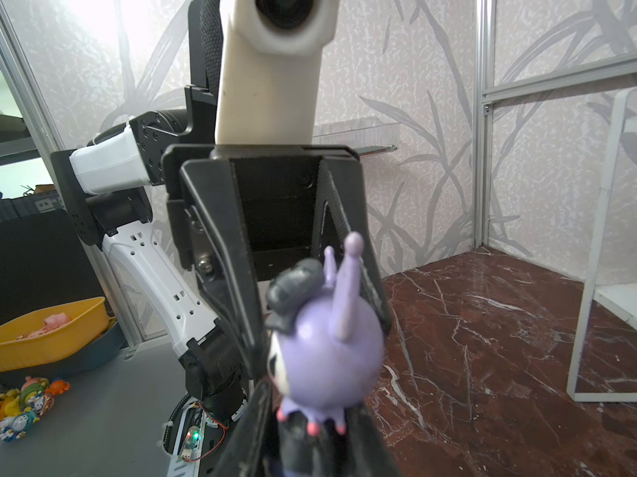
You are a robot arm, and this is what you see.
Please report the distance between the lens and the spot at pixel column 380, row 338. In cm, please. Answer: 7.3 centimetres.
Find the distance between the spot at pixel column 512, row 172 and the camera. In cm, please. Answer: Somewhere near 73.8 centimetres.
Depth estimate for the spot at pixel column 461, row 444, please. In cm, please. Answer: About 35.3 centimetres from the camera.
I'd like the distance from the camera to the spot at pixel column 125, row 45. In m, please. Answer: 0.530 metres or so.
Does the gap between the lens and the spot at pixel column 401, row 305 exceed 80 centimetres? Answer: nope
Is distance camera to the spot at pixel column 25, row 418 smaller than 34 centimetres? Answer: nope
